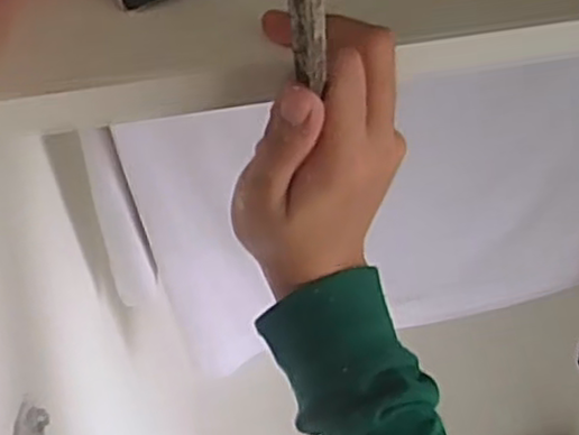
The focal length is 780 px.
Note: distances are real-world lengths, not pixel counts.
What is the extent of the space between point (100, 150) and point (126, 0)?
0.772 feet

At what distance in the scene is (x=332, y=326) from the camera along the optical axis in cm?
34.6

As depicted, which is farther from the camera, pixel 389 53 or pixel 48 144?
pixel 48 144

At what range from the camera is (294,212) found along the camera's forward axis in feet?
1.044

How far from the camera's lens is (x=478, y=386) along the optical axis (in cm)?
184.8

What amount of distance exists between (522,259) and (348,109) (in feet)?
1.547

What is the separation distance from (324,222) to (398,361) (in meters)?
0.078

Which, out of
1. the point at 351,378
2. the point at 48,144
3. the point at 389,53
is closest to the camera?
the point at 389,53

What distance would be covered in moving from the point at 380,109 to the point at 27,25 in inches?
5.96

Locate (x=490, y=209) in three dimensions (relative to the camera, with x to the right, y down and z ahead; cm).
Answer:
(18.7, -0.7, 70.7)

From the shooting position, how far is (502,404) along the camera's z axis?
5.950ft

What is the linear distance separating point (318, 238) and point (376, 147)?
0.049m

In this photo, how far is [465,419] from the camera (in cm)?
189.1

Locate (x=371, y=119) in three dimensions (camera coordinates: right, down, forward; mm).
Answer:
(33, -39, 310)

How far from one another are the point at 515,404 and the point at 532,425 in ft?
0.204

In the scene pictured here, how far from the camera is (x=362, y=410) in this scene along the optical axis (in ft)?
1.086

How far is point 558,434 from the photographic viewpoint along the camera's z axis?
1712 mm

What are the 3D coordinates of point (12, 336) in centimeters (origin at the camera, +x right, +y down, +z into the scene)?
(-15.5, 6.8, 45.0)

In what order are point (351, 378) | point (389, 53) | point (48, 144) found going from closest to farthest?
point (389, 53), point (351, 378), point (48, 144)

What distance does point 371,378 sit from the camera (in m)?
0.337

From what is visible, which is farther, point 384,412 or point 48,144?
point 48,144

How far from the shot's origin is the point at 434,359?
6.218 ft
